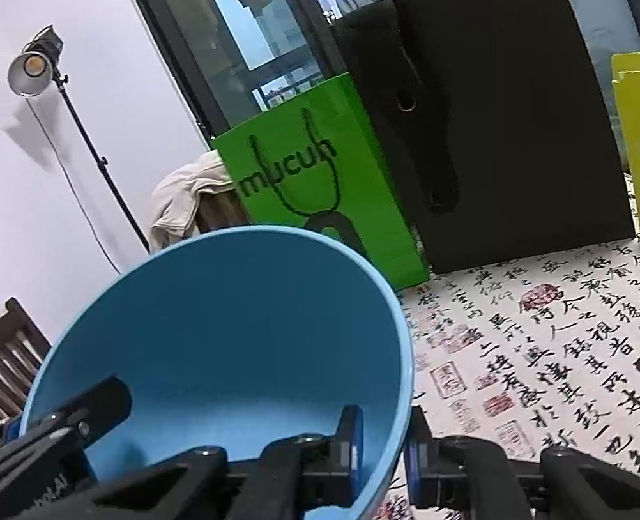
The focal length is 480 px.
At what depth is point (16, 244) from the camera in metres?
1.420

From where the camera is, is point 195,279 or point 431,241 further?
point 431,241

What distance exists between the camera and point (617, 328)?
13.78 inches

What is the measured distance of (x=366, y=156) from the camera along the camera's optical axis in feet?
1.798

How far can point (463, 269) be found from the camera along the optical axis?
0.577 metres

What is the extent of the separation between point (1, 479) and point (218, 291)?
0.118m

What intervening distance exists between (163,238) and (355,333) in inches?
50.06

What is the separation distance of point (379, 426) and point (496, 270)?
0.438 meters

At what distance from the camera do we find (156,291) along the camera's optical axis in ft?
0.630

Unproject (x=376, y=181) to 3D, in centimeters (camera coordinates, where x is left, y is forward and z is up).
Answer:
(-6.6, 55.8, 9.4)

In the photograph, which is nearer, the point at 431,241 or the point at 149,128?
the point at 431,241

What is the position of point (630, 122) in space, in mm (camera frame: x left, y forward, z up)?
(-296, 380, 143)

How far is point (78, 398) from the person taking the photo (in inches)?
5.61

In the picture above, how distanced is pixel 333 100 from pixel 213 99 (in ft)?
5.443

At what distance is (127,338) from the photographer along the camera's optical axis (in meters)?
0.188

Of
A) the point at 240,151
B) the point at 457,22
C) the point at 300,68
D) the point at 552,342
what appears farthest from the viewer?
the point at 300,68

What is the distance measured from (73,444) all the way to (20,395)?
1269mm

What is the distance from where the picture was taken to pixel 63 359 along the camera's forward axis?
0.547 feet

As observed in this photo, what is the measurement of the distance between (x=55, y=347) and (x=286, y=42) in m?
2.102

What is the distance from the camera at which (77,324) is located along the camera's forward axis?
0.573 ft

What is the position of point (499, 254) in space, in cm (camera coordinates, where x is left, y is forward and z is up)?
(-21.5, 54.6, 0.9)

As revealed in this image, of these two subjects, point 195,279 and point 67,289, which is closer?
point 195,279

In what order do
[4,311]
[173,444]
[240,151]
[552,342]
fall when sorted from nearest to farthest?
[173,444] → [552,342] → [240,151] → [4,311]
